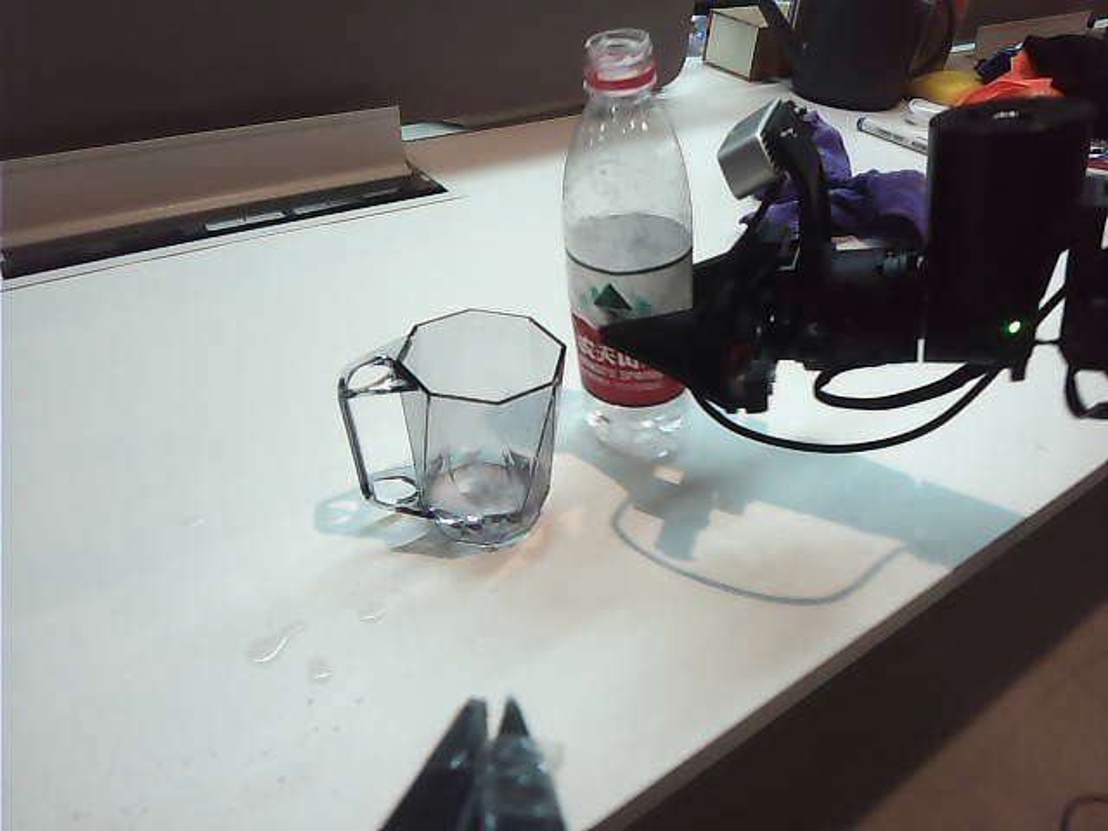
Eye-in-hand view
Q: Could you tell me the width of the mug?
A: 0.102 m
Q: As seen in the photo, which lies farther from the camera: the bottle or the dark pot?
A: the dark pot
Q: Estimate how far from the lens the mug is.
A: 0.348 m
